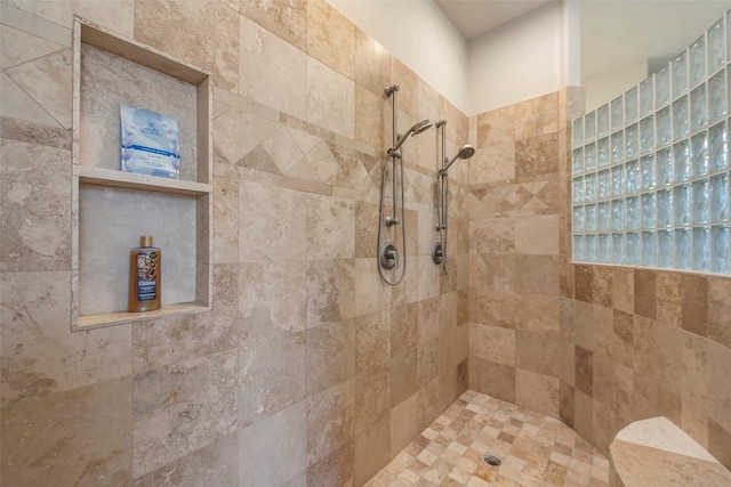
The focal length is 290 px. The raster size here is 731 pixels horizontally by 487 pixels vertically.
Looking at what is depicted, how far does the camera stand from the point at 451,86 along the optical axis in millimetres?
2078

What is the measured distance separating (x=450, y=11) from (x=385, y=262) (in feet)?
5.94

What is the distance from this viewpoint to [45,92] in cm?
64

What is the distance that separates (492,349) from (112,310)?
86.0 inches

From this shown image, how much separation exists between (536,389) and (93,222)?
2.45 metres

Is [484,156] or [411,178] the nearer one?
[411,178]

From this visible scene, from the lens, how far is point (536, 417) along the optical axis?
190 cm

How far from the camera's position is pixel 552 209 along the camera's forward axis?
191cm

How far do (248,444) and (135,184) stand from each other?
34.2 inches

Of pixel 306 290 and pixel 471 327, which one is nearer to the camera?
pixel 306 290

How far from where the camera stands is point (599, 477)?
140cm

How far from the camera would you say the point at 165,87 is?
86 cm

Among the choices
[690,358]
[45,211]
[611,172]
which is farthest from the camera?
[611,172]

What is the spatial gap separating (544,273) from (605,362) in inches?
23.0

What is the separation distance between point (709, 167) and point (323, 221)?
146 cm

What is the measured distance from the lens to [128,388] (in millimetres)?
739

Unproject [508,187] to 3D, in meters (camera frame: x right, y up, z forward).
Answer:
(1.02, 0.40, 2.06)

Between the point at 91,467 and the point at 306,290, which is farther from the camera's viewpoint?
the point at 306,290

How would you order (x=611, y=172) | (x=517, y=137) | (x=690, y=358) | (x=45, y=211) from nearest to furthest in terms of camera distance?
(x=45, y=211), (x=690, y=358), (x=611, y=172), (x=517, y=137)

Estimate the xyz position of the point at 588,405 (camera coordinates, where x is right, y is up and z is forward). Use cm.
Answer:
(128, -93, 167)

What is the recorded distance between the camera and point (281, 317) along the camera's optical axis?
1.05m

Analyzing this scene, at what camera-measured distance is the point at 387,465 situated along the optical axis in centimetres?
148

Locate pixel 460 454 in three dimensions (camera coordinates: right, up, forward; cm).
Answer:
(51, -113, 156)
